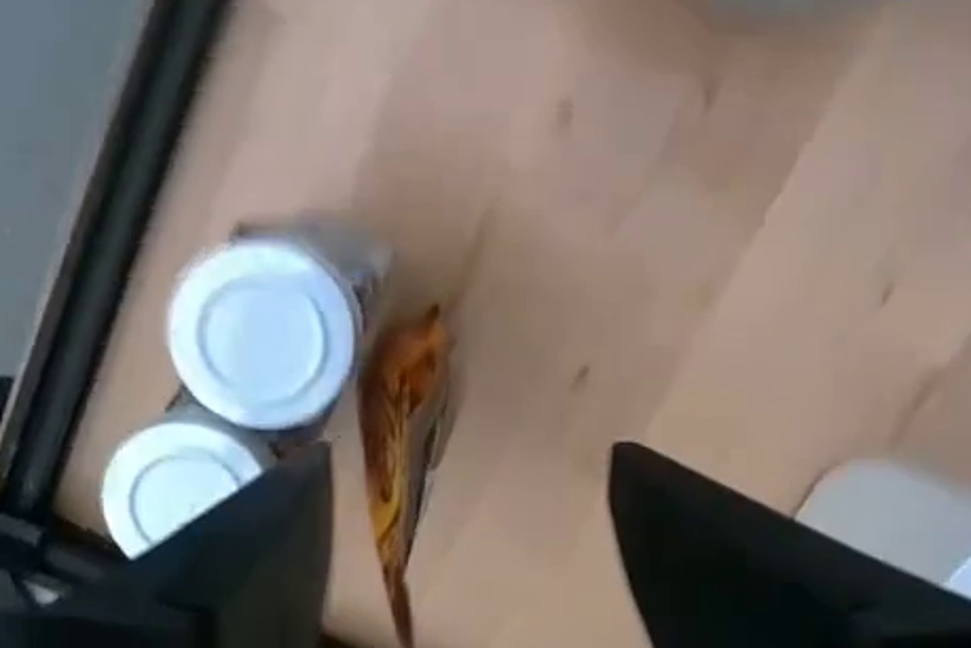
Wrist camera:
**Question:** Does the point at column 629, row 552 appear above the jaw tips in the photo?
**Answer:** No.

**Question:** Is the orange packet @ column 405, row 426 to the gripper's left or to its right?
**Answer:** Left, that's it.

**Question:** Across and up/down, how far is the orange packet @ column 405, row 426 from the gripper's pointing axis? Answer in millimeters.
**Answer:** The gripper should go 13 mm left and 20 mm down.

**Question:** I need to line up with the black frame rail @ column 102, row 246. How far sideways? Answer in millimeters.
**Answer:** Looks like 120 mm left.

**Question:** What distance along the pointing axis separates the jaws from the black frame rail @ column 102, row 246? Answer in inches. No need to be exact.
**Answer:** About 6 in along the axis.

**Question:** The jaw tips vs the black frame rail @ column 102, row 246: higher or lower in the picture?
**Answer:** In the picture, the jaw tips appear lower than the black frame rail @ column 102, row 246.

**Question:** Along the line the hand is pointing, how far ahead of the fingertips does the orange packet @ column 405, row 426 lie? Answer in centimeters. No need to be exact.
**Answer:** Something like 6 cm.

